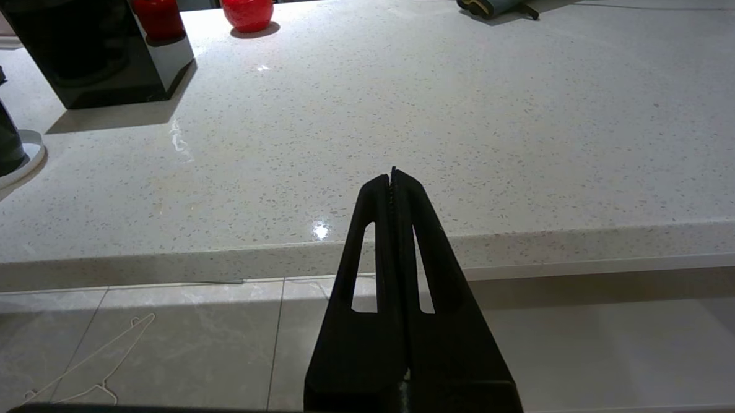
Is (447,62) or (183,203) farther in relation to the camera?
(447,62)

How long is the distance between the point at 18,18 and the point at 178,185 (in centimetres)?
23.2

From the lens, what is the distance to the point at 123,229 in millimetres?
319

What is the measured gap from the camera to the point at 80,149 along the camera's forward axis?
0.398 metres

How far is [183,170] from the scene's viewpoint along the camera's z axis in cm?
36.8

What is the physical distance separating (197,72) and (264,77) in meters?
0.096

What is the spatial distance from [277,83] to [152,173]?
18.4 cm

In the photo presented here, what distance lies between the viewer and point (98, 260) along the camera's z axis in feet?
0.992

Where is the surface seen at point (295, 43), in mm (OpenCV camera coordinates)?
(-101, -228, 552)

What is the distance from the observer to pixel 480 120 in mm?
397

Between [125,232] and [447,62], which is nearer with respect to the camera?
[125,232]

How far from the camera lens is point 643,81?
42.9 cm

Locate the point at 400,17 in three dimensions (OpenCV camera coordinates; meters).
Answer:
(0.049, -0.281, 0.589)

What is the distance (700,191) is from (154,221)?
43.7 centimetres

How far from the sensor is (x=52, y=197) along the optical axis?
34.9 centimetres

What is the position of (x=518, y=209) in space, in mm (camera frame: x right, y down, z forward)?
(117, 3, 312)

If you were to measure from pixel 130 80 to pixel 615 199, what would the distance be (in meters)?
0.493

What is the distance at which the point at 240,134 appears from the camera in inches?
15.90

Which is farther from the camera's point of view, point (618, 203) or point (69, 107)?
point (69, 107)

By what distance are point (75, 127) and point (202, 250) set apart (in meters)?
0.264

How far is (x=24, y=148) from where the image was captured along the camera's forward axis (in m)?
0.385
